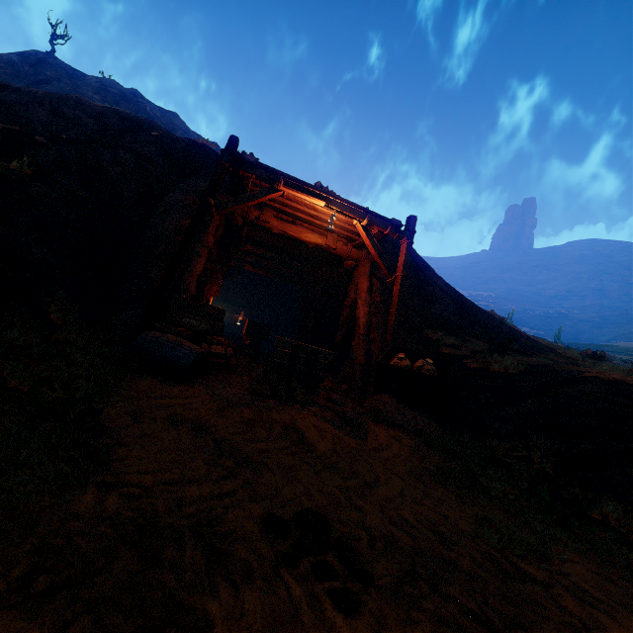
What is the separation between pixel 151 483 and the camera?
7.42 feet

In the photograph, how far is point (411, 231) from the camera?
809 cm

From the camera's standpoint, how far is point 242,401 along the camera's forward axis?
16.0 feet

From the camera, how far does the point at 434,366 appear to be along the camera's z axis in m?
6.93

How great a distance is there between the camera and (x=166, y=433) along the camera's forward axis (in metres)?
3.17

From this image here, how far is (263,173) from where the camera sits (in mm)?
7102

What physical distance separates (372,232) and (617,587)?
7839 mm

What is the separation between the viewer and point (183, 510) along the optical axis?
2078 millimetres

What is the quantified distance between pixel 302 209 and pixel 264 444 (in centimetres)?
687

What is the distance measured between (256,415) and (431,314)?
26.8 feet

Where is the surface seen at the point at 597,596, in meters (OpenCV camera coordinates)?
(2.18, 2.18, 2.46)

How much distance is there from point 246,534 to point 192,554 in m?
0.40

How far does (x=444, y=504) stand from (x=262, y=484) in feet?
6.85

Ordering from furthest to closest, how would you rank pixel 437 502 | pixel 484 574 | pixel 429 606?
pixel 437 502, pixel 484 574, pixel 429 606

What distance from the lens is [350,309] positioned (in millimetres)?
10352

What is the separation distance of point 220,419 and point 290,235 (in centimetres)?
675

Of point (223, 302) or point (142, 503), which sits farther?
point (223, 302)

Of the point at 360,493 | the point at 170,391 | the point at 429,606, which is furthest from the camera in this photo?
the point at 170,391

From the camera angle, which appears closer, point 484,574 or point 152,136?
point 484,574

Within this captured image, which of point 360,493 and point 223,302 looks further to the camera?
point 223,302

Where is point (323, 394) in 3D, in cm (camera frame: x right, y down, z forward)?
(16, 168, 687)

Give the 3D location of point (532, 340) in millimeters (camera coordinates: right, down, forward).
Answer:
(7884, 884, 11547)

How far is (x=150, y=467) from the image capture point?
2477mm
